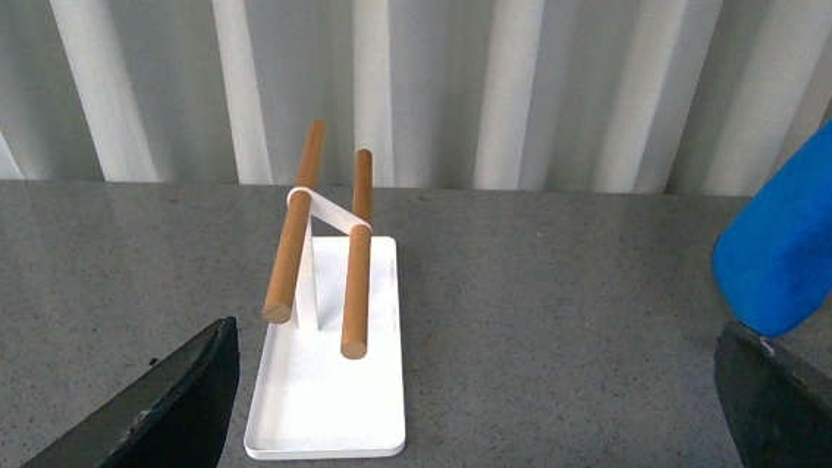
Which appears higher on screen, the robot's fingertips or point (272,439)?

The robot's fingertips

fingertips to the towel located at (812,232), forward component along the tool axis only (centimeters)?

26.2 centimeters

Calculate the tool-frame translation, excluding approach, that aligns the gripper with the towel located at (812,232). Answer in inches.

Right 10.3 inches, down 5.4 inches

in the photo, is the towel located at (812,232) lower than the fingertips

No

